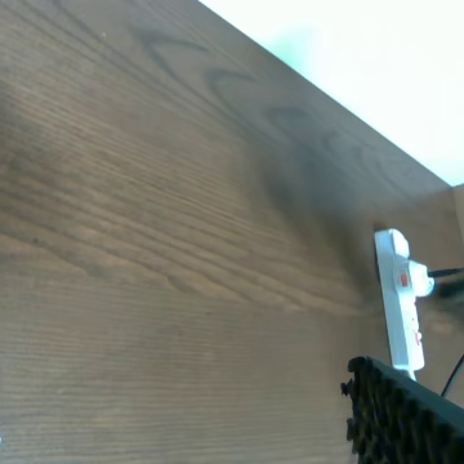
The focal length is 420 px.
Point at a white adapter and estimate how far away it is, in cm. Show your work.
Pixel: (406, 282)
Edge pixels: (400, 233), (418, 369)
Size in pixels = √((418 − 400)² + (369 − 233)²) = 137 px
True size ≈ 20.2 cm
Depth = focal length × true size ÷ size in pixels = 420 × 20.2 ÷ 137 = 61.9 cm
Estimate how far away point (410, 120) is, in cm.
73.9
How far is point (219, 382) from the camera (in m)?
0.378
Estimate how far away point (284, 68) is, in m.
0.593
